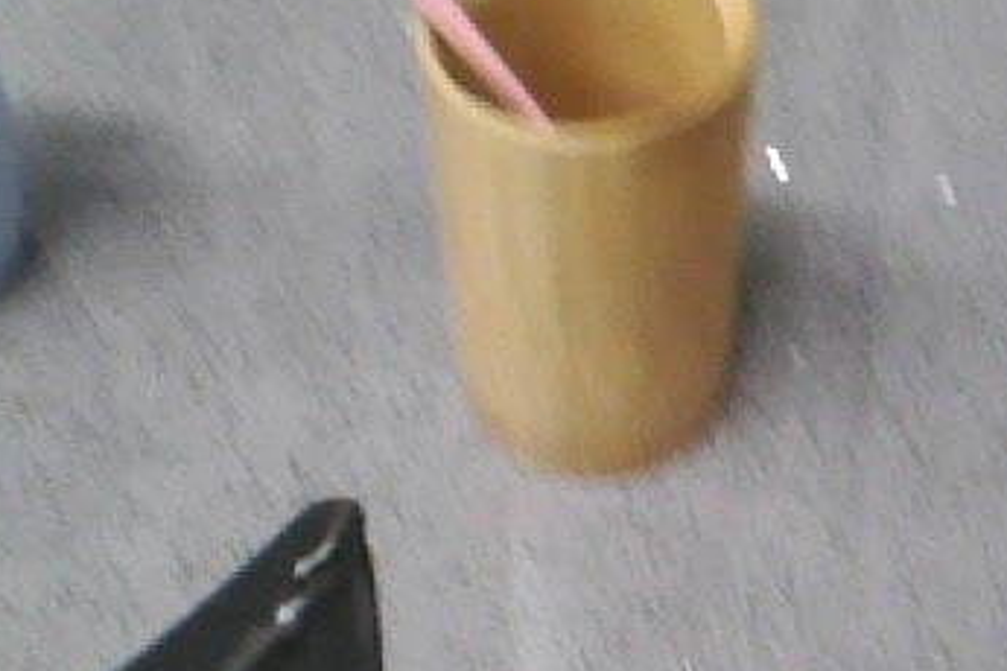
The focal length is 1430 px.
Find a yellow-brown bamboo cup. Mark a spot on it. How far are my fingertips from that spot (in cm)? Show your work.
Where the fingertips would meet: at (750, 594), depth ≈ 11.7 cm
Yellow-brown bamboo cup: at (591, 231), depth ≈ 32.6 cm
Ahead = object depth − fingertip depth = 32.6 − 11.7 = 20.9 cm
Right of the fingertips ≈ -3.1 cm
Down from the fingertips ≈ -2.5 cm
Distance = √(ahead² + right² + down²) = √(20.9² + (-3.1)² + (-2.5)²) = 21.3 cm
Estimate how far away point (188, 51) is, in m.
0.511
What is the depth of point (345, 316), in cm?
43.2
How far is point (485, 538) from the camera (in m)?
0.382
